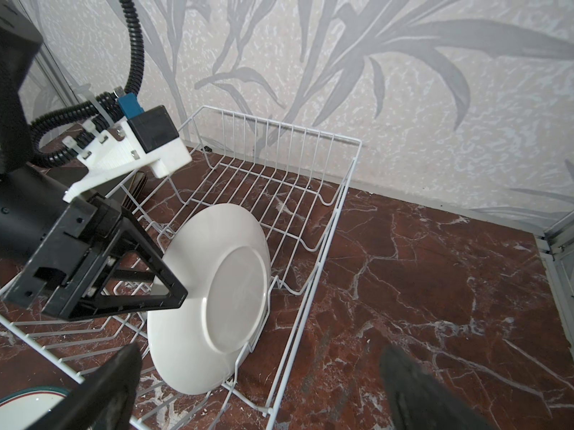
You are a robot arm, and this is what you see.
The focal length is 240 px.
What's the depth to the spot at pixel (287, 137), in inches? I'd estimate 21.7 in.
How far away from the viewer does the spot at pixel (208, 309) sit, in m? Somewhere near 0.228 m.
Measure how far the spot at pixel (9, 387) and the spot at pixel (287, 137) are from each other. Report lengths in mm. About 595 mm apart.
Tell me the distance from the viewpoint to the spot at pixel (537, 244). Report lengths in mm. 486 mm from the camera.
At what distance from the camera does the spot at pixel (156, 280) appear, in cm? The depth is 20.6 cm.
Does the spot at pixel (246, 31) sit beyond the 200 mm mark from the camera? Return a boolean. True
